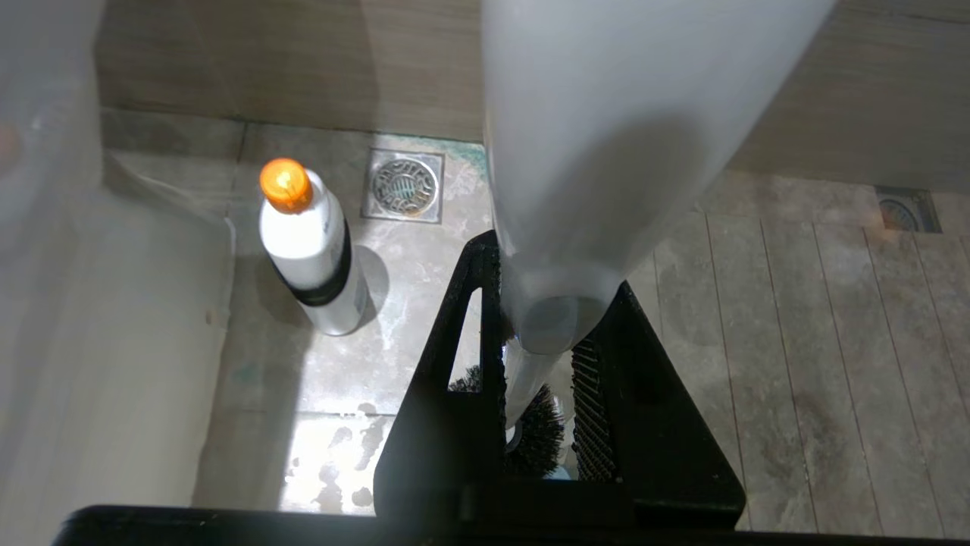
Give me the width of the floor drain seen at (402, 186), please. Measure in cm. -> 9.8 cm
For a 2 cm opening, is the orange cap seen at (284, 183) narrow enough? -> No
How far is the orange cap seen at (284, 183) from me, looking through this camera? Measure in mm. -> 321 mm
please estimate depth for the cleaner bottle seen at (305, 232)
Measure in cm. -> 34.9 cm
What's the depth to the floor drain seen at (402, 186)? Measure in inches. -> 25.4 in
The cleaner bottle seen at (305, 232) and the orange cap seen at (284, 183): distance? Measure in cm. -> 4.1 cm
